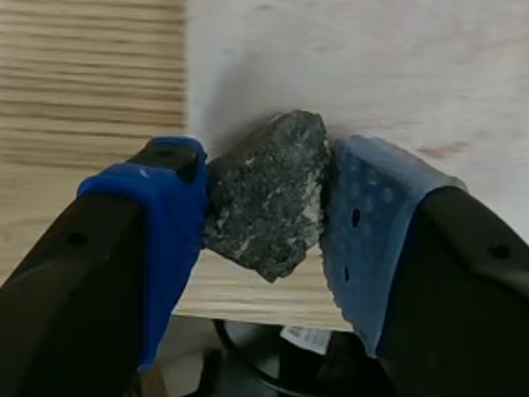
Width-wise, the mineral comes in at 22 mm.
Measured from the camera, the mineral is 141 mm away.
